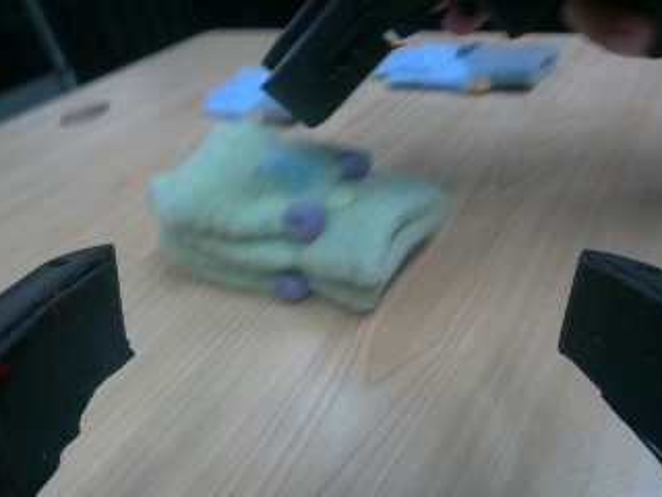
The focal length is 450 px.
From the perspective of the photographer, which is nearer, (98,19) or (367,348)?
(367,348)

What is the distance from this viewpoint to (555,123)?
10.81 inches

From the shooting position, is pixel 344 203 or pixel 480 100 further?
pixel 480 100

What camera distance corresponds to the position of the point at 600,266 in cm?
8.4

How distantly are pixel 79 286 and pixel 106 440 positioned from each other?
0.098 meters

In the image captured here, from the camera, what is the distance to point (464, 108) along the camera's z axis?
12.06 inches

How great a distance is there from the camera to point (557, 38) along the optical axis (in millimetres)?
385

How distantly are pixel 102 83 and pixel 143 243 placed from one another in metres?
0.359

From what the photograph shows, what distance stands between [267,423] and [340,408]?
0.94 inches

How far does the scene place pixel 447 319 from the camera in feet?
0.555

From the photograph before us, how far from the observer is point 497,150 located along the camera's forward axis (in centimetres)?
26.0

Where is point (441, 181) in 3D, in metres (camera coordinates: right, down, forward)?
(0.058, -0.036, 0.243)

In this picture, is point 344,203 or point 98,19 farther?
point 98,19

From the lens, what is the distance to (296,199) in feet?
0.621

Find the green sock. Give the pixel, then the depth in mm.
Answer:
(303, 220), 180 mm

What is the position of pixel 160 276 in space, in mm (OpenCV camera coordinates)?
(-82, 13, 210)

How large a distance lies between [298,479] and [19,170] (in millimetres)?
336

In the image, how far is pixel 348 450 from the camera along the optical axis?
135 millimetres
